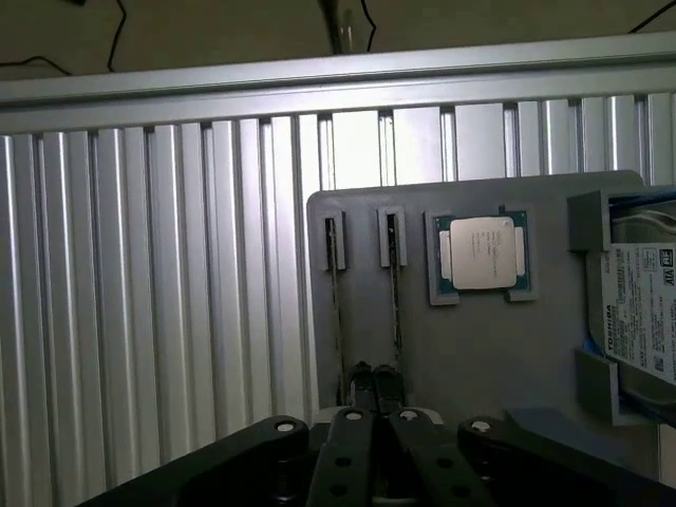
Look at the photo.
What depth would a depth sensor at the camera report for the shiny cpu at x=484, y=254? Use a full sentence.
Answer:
Judging by eye, the shiny cpu at x=484, y=254 is 24.5cm from the camera.
Is it the case that the ram at x=395, y=300 lies farther from the camera than the spot at x=397, y=27? Yes or no?
Answer:
no
Give me the range from the camera to the gray holder at x=465, y=358. Tell me briefly.
Answer:
The gray holder at x=465, y=358 sits 26.0cm from the camera.
Estimate the distance that separates the ribbed silver bench at x=160, y=264 and the gray holder at x=465, y=358. Use a full sentence.
Answer:
In the real scene, the ribbed silver bench at x=160, y=264 and the gray holder at x=465, y=358 are separated by 20.9cm, point to point.
